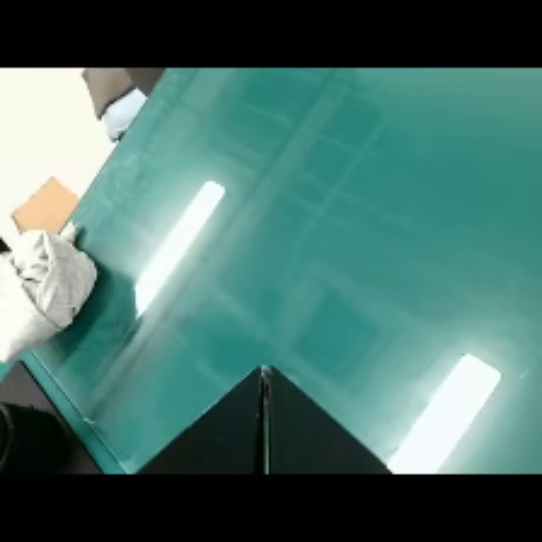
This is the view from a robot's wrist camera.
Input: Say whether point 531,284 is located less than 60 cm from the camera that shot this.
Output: yes
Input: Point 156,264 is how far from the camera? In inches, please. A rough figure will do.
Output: Point 156,264 sits about 28 in away.
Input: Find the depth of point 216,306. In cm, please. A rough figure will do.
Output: 63 cm.
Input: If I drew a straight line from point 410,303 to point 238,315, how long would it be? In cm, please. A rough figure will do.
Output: Roughly 19 cm in a straight line.
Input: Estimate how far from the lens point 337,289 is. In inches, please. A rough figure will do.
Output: Depth: 22 in.
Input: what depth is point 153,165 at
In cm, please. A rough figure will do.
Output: Approximately 79 cm.
